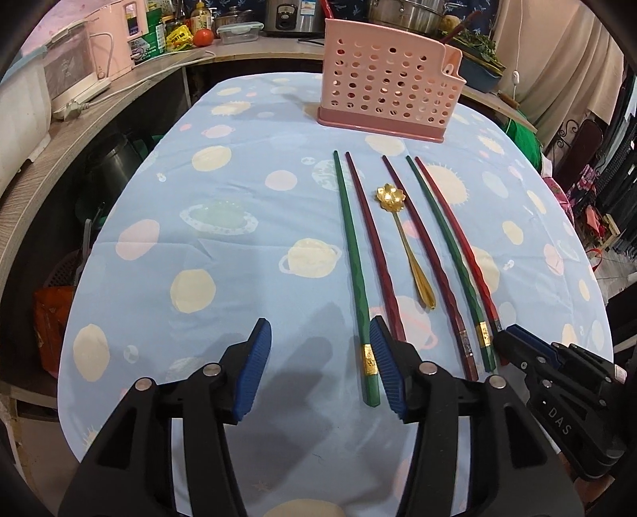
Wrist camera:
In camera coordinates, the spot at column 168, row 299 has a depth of 0.148 m.
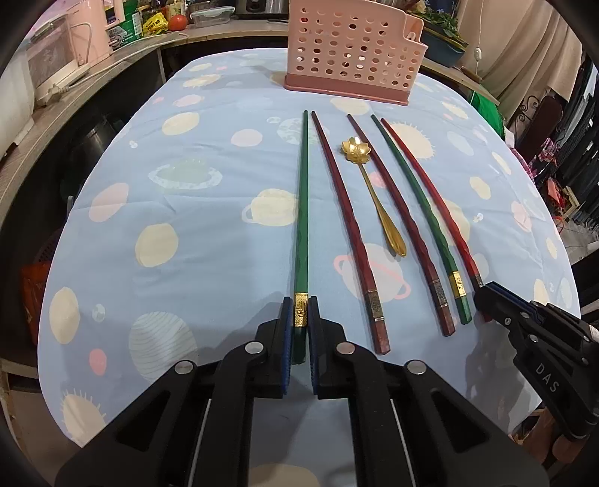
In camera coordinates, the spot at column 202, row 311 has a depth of 0.120 m.
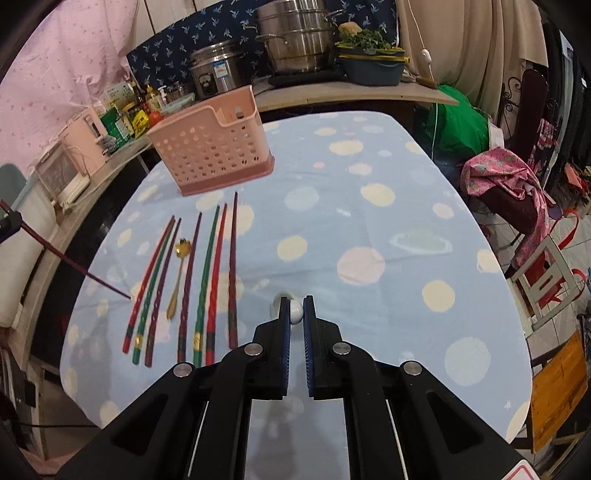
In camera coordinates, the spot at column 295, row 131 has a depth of 0.460 m.
